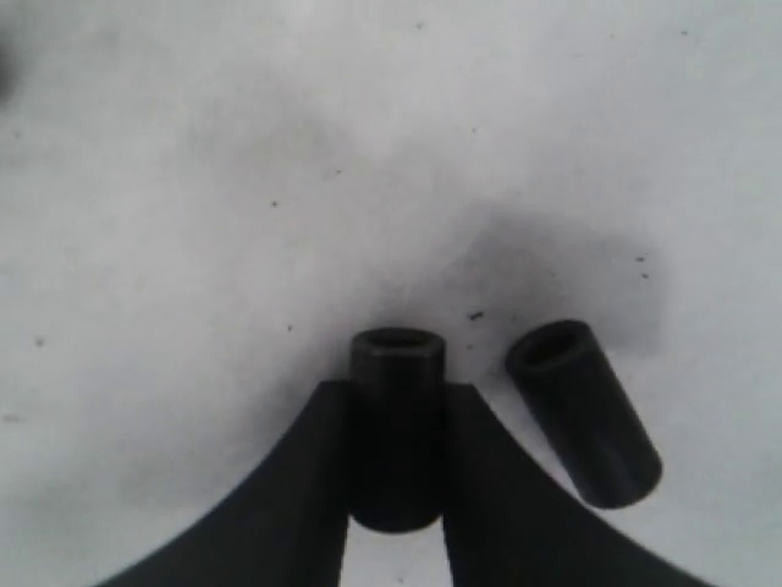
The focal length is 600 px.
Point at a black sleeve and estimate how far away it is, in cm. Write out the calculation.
Pixel: (397, 365)
Edge pixels: (397, 329), (397, 533)
Size in the image = 533 - 329 = 204 px
Actual size ≈ 3.5 cm
Depth = focal length × actual size / size in the image = 600 × 3.5 / 204 = 10.3 cm
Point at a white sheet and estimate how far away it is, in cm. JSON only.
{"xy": [185, 184], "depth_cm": 10.4}
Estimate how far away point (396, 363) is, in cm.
10.0
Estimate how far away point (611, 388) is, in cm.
10.9
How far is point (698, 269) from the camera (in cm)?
12.4
